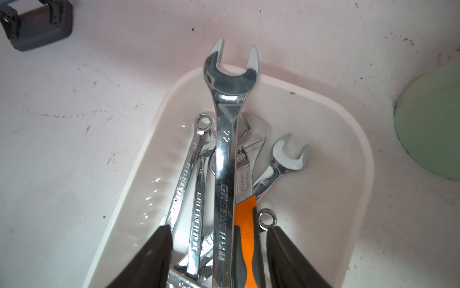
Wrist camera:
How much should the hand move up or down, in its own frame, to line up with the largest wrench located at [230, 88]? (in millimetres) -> 67 up
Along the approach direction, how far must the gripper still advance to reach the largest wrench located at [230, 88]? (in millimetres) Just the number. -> 76
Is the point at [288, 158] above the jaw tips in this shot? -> yes
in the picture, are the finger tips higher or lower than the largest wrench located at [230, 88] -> lower
